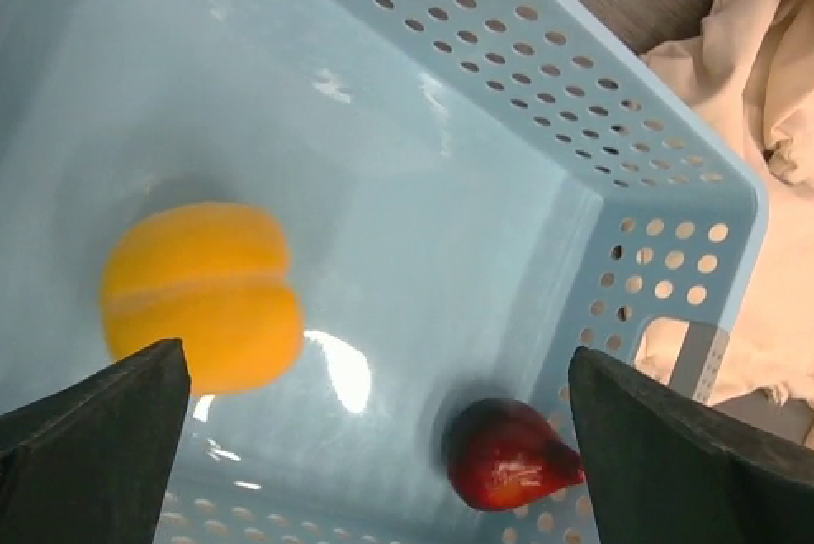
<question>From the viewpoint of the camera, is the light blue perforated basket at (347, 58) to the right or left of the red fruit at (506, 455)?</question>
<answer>left</answer>
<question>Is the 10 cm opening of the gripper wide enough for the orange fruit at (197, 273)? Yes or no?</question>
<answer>Yes.</answer>
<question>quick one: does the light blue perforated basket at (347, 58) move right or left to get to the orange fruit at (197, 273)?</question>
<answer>left</answer>
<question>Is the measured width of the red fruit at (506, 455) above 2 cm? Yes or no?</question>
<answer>Yes.</answer>
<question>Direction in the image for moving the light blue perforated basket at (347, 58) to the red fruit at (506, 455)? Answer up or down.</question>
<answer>down</answer>
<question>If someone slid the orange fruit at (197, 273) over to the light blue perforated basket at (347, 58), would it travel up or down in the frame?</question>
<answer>up</answer>
